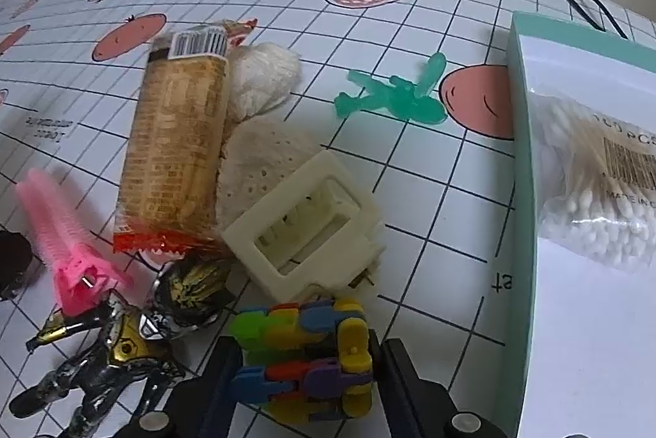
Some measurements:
Do you know how wide the multicoloured block toy at pixel (306, 368) is? In cm, please. A rough figure will do. -> That'd be about 4 centimeters.
What distance is the multicoloured block toy at pixel (306, 368) from the camera at? In cm, please. A rough figure will do. -> About 11 centimeters.
